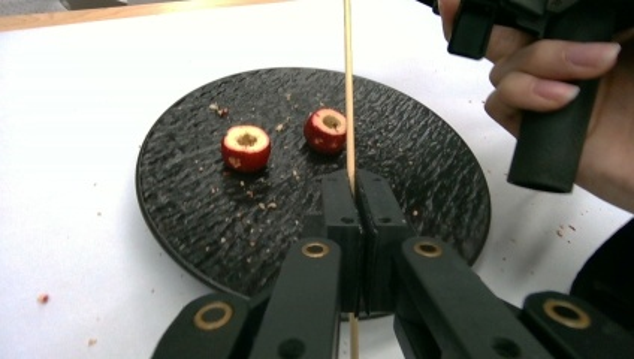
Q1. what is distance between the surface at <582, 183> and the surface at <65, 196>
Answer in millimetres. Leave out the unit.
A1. 258

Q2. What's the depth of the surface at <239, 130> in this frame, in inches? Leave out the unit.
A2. 7.8

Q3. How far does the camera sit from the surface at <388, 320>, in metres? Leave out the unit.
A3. 0.154

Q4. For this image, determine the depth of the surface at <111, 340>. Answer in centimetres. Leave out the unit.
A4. 13.4

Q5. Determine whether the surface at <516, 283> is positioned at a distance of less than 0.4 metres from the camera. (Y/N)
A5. Y

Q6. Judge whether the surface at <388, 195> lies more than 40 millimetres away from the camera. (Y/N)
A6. Y

